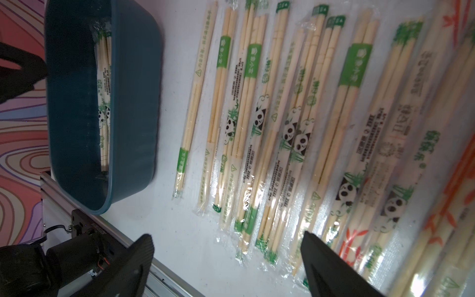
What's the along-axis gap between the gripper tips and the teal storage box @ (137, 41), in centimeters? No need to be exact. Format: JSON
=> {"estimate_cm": 14}
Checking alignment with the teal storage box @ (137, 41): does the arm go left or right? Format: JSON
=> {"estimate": "left"}
